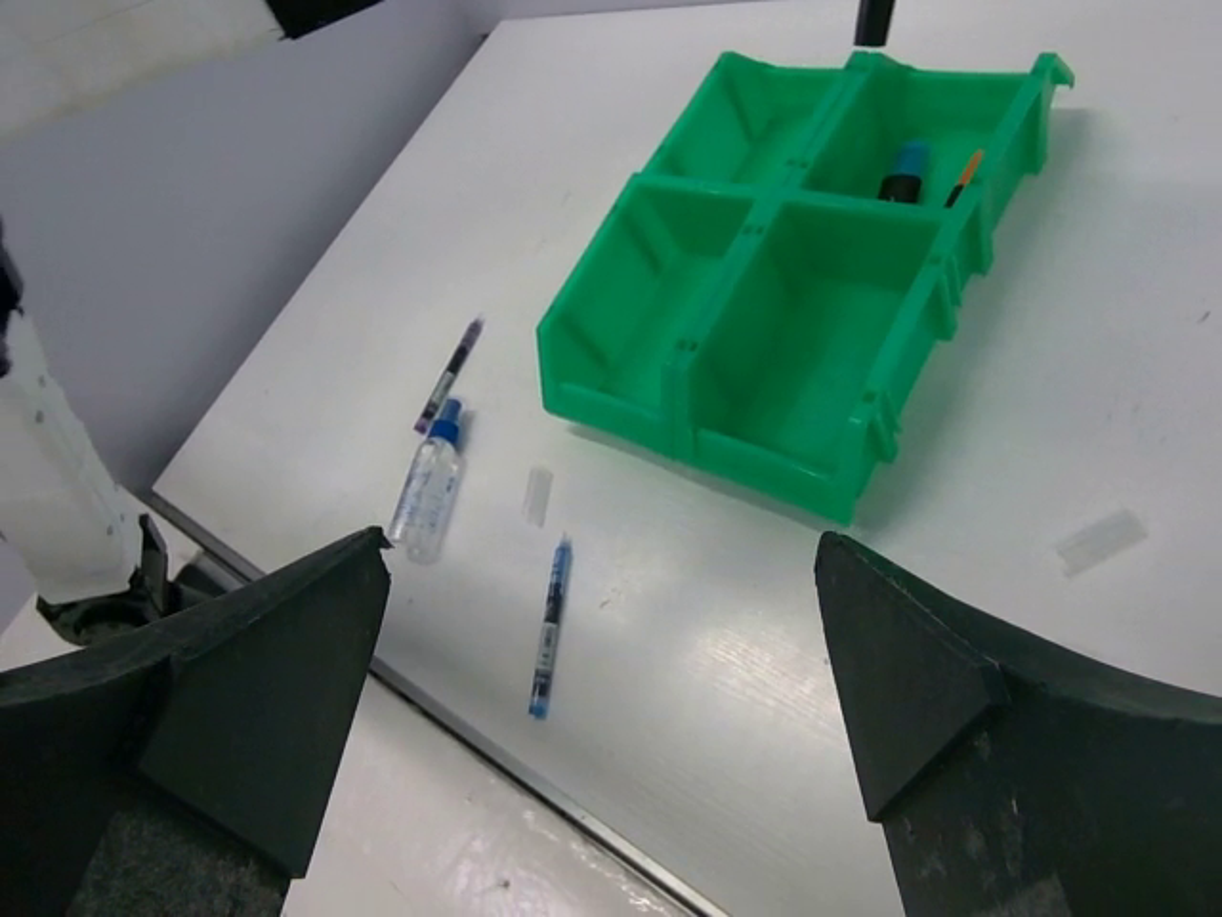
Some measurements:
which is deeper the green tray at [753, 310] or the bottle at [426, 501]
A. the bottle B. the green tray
A
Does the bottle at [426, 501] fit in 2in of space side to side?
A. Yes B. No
A
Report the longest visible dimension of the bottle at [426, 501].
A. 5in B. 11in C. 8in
A
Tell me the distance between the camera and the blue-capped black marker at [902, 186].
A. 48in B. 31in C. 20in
C
